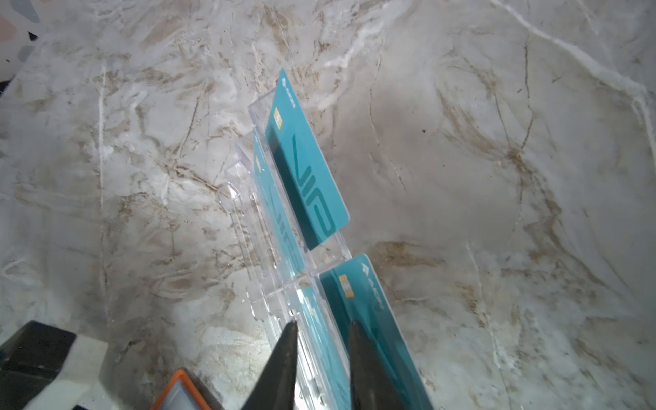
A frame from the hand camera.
(1) You're looking through the wrist camera. How would you move to aim straight at the teal credit card @ 315,198?
A. 0.3 cm to the left, 3.5 cm up
B. 0.3 cm to the left, 3.5 cm down
Solution: A
(2) What is the projected distance from the fingertips to the teal credit card @ 315,198 along the approach direction?
A. 3.0 cm
B. 4.8 cm
Solution: B
